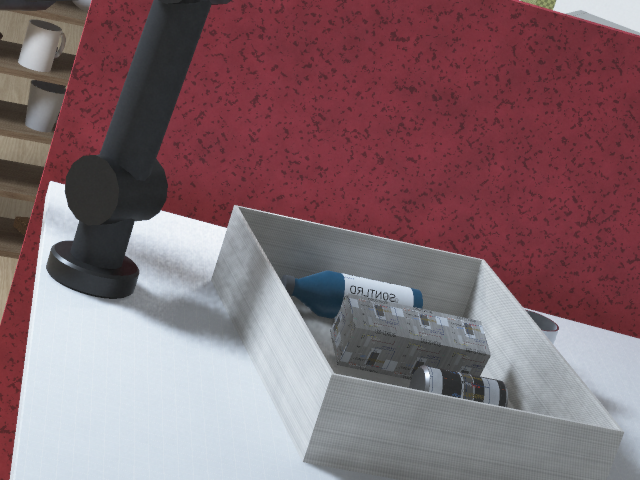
From where the picture was taken, the box @ (x=405, y=339) is about 3.12 m away.
The camera sees the surface at (x=318, y=9) at a depth of 3.57 m.
The surface at (x=201, y=160) is at a depth of 3.63 m.
Looking at the surface at (x=495, y=278) and the surface at (x=323, y=460), the camera sits closer to the surface at (x=323, y=460).
By my estimate, the surface at (x=494, y=434) is 2.83 m from the camera.
The depth of the surface at (x=451, y=101) is 3.63 m.
